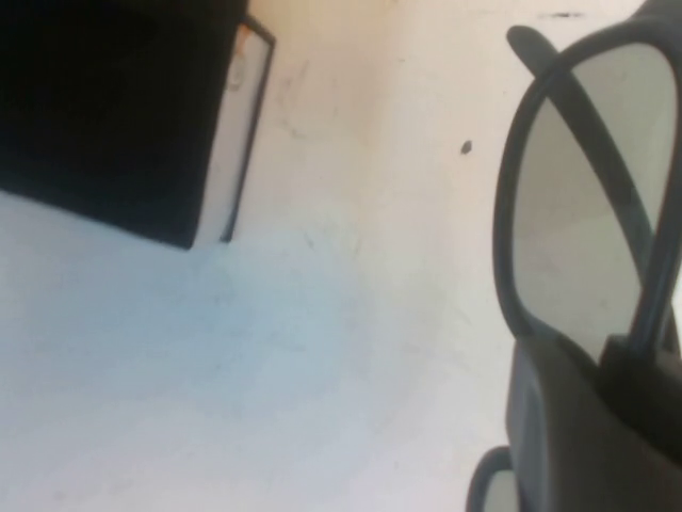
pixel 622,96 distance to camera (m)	0.184
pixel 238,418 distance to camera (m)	0.218
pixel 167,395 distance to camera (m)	0.221
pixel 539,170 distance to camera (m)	0.190
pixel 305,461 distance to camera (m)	0.215
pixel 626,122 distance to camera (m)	0.185
